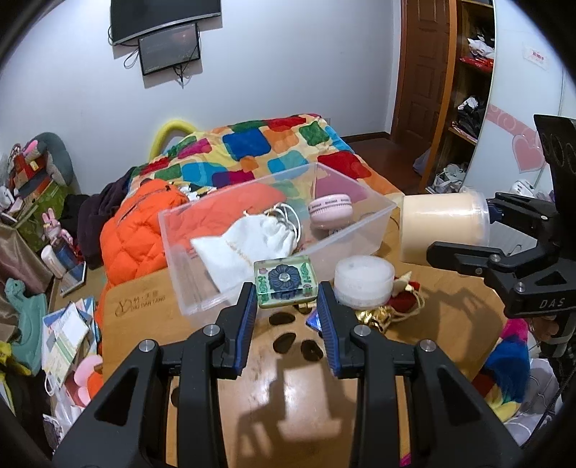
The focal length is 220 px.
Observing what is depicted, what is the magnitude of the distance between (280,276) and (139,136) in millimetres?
1687

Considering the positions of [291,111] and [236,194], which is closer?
[236,194]

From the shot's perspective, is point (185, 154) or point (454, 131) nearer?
point (185, 154)

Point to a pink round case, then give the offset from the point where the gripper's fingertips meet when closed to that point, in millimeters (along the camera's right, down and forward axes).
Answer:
(329,211), offset (53, -62, 147)

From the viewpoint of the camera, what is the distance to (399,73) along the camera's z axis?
1614 mm

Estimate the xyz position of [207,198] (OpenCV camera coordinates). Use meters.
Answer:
(-0.106, -0.044, 0.272)

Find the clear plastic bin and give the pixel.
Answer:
(194, 288)

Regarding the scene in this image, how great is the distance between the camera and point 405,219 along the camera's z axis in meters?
0.135

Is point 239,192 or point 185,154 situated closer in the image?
point 239,192

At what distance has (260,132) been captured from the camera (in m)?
0.771

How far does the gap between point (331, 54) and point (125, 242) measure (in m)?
1.977

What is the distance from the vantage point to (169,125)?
1.267 m

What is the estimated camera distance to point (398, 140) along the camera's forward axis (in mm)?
2099

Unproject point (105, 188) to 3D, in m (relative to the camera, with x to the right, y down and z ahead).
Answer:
(-0.798, -0.191, 0.706)

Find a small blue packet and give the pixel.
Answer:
[313,320]

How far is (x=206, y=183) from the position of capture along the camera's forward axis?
66.4cm

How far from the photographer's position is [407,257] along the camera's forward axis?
0.141m

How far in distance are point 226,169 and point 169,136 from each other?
3.278 feet

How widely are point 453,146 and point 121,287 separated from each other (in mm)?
1862

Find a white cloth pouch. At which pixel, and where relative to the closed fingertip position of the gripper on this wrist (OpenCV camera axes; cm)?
(248, 241), offset (-4.1, -2.5, 9.7)

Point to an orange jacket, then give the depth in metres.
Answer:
[137,230], 0.330 metres

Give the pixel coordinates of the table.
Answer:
[288, 396]

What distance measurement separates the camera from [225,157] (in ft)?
2.448
